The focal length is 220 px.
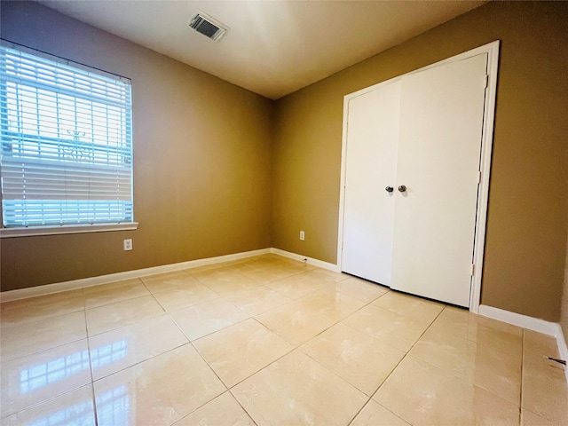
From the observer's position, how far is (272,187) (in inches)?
140

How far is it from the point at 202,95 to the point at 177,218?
5.04 feet

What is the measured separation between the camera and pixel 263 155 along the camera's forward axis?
340 centimetres

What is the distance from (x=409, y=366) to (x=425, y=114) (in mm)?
1923

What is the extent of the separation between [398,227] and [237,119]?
2438 millimetres

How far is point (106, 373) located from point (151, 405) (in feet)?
1.17

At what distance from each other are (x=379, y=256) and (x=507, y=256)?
0.95 m

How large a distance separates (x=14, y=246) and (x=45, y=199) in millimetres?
417

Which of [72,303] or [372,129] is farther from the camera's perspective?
[372,129]

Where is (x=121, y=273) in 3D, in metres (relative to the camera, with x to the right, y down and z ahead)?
(-1.66, 0.62, 2.24)

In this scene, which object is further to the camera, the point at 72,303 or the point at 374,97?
the point at 374,97

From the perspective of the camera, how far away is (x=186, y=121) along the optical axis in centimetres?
258

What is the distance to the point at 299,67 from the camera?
252 centimetres

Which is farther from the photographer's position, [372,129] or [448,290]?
[372,129]

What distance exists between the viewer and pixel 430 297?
76.4 inches

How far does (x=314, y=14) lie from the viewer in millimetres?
1786

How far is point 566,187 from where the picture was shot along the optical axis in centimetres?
140

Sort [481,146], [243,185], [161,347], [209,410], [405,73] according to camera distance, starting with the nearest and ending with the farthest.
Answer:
[209,410]
[161,347]
[481,146]
[405,73]
[243,185]

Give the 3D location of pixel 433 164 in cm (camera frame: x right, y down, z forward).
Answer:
(129, -42, 189)

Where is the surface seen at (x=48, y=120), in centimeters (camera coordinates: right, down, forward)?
(-198, -78, 184)

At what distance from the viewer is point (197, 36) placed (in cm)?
209

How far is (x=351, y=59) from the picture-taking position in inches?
92.1

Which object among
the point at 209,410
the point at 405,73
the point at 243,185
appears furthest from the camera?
the point at 243,185
